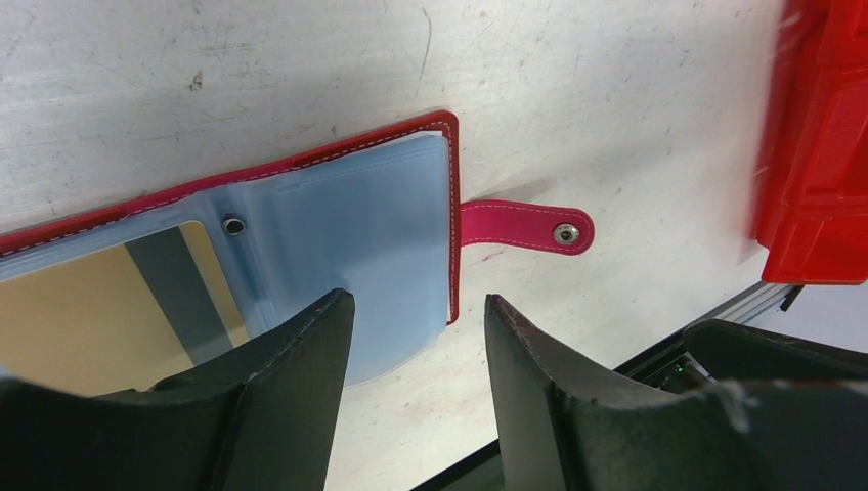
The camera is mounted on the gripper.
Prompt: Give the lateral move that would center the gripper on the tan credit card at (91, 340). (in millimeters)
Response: left: 90

